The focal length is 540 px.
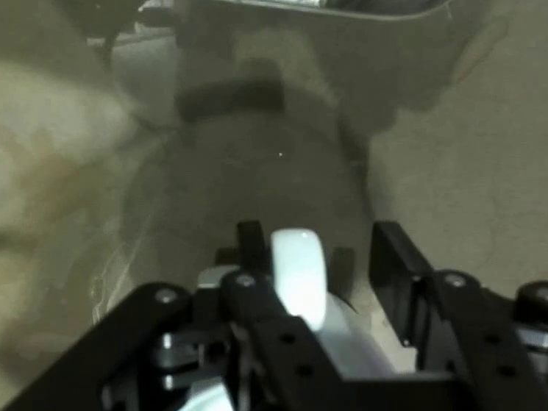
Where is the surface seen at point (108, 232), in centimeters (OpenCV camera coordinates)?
(-6.3, 1.0, 19.9)

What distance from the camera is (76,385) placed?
88 millimetres

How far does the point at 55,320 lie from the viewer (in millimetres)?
209

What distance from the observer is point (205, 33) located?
180 millimetres

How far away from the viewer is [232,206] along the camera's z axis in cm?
19.9

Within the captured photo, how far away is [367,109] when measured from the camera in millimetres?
191

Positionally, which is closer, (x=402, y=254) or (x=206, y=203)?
(x=402, y=254)

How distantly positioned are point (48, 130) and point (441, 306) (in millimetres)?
142

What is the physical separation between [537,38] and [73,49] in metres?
0.155

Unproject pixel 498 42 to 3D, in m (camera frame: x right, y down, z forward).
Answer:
(0.074, -0.054, 0.188)

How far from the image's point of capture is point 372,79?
188 mm

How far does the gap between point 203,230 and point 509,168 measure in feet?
0.367

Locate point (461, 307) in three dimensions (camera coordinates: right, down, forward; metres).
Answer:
(0.039, 0.022, 0.118)

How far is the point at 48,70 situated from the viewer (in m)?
0.180

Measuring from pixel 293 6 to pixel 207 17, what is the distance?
0.093ft

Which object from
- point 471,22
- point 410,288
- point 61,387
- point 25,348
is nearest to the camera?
point 61,387

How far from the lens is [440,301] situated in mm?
124

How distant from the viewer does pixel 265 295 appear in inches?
4.74

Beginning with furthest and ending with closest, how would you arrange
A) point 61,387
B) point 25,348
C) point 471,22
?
point 25,348 > point 471,22 > point 61,387

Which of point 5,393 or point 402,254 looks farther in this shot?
point 5,393

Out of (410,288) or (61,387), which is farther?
(410,288)

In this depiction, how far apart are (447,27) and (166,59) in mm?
94

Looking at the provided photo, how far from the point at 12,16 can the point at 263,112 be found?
0.090 metres
